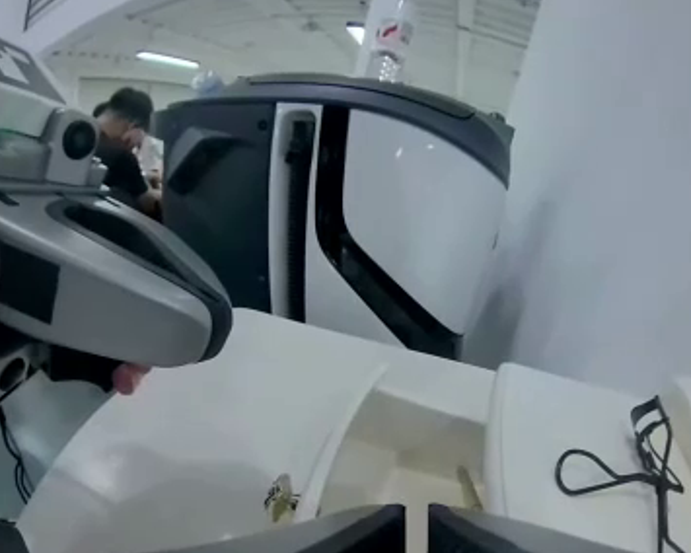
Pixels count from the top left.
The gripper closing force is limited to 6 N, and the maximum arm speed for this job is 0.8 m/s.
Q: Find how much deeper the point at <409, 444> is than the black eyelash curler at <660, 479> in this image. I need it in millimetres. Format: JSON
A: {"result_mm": 108}
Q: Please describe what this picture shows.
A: The picture shows a white surface with a recessed compartment, a black eyelash curler on the right, a grey device on the left, a large white and dark grey machine behind, and a person in the background.
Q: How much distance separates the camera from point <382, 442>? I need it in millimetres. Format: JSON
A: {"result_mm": 175}
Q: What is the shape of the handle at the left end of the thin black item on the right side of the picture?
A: It is a rounded loop.
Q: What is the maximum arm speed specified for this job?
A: 0.8 m/s
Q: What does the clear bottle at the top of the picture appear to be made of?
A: It appears to be made of transparent plastic.
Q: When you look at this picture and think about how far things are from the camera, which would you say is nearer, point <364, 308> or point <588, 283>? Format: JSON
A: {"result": "point <588, 283>"}
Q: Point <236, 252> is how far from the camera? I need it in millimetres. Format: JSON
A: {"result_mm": 543}
